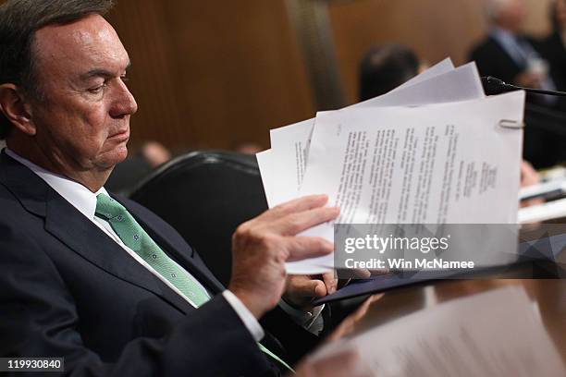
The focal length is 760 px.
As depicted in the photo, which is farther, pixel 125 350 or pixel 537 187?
pixel 537 187

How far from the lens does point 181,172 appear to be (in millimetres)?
2586

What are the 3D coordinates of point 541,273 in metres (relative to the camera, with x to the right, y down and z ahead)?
(0.51, 0.17, 1.49)

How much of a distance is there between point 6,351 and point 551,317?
2.91 ft

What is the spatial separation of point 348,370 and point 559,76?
5.21 m

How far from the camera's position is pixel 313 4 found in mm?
6098

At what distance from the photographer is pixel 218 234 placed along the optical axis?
2512 millimetres

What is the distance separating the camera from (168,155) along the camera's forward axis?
4531 mm

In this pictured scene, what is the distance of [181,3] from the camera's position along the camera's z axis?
5.95 metres

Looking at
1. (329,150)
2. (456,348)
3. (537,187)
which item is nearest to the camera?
(456,348)

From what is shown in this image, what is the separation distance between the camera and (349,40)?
6309 mm

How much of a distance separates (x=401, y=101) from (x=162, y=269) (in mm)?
624

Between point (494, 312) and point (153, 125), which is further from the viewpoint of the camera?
point (153, 125)

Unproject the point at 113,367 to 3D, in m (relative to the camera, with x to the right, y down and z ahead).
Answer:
(-0.28, 0.29, 1.24)

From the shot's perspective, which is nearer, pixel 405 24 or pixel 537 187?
pixel 537 187

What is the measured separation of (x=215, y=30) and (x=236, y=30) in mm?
161

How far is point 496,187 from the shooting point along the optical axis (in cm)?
117

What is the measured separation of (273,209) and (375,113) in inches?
9.8

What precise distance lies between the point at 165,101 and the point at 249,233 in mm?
4898

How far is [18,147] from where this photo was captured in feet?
5.28

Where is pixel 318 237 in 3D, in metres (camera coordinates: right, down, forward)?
(0.06, 0.08, 1.23)

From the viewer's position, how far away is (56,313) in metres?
1.29

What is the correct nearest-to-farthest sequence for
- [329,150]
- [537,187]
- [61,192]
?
[329,150], [61,192], [537,187]
